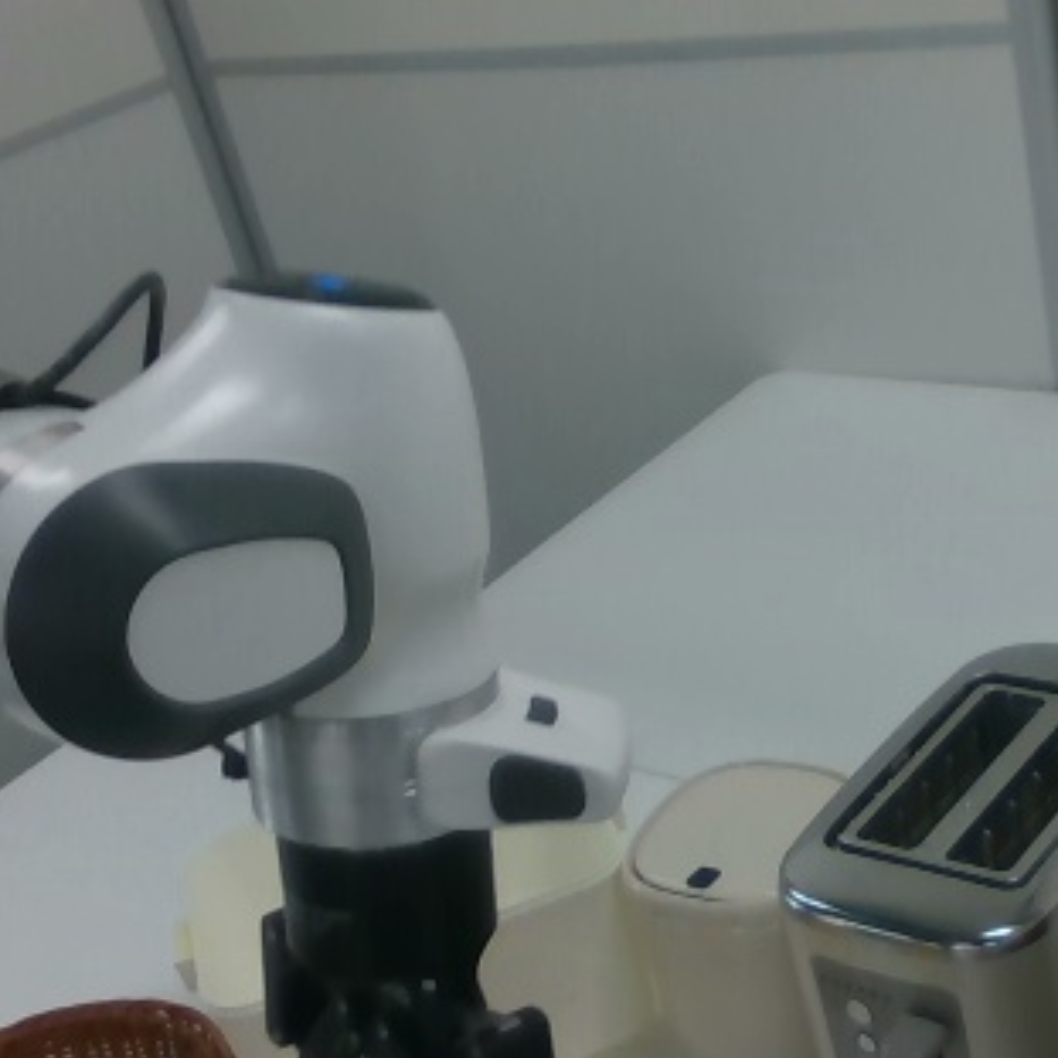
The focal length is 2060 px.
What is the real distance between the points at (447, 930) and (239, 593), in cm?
16.4
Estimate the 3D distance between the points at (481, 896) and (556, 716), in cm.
7.1
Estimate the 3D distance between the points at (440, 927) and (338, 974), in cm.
3.9
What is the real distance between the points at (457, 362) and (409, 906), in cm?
18.2
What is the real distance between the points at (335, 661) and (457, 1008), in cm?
15.3
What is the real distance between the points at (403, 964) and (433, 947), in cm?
1.2
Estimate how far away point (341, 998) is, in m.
0.74
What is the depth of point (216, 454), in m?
0.59
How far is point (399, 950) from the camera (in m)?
0.70
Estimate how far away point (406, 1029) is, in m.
0.73
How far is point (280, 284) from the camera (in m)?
0.62
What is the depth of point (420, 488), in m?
0.64
